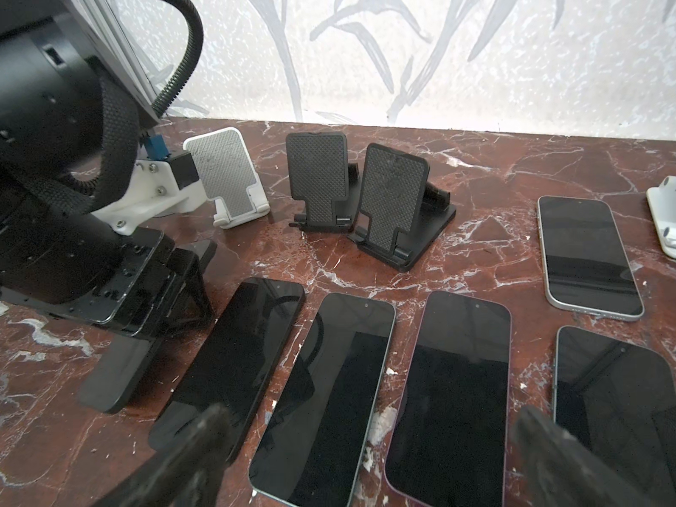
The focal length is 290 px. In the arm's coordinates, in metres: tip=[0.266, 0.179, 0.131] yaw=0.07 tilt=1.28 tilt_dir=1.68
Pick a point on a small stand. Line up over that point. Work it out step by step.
Small stand: pixel (408, 208)
Spot straight below the gripper: (389, 491)
Error right in the image ≈ 0.033 m
Error up in the image ≈ 0.186 m
Image right, in the arm's axes = (cos(yaw), sin(yaw)) = (cos(0.07), sin(0.07)) = (0.998, 0.070)
Image up, in the arm's axes = (-sin(yaw), cos(yaw)) = (-0.070, 0.998)
Move = error right × image right + error up × image up = 0.033 × (0.998, 0.070) + 0.186 × (-0.070, 0.998) = (0.020, 0.188) m
Target = tip + move = (0.266, 0.179) + (0.020, 0.188) = (0.286, 0.367) m
Length of the move = √(0.020² + 0.188²) = 0.189 m
Lined up to begin with (within 0.02 m)? 0.189 ≥ 0.02, so no
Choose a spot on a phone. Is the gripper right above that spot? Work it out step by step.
Phone: pixel (587, 268)
Spot straight below the gripper: (389, 491)
Error right in the image ≈ 0.195 m
Error up in the image ≈ 0.150 m
Image right, in the arm's axes = (cos(yaw), sin(yaw)) = (cos(0.07), sin(0.07)) = (0.998, 0.070)
Image up, in the arm's axes = (-sin(yaw), cos(yaw)) = (-0.070, 0.998)
Move = error right × image right + error up × image up = 0.195 × (0.998, 0.070) + 0.150 × (-0.070, 0.998) = (0.184, 0.163) m
Target = tip + move = (0.266, 0.179) + (0.184, 0.163) = (0.450, 0.342) m
Length of the move = √(0.184² + 0.163²) = 0.246 m
Lined up (within 0.02 m)? 0.246 ≥ 0.02, so no
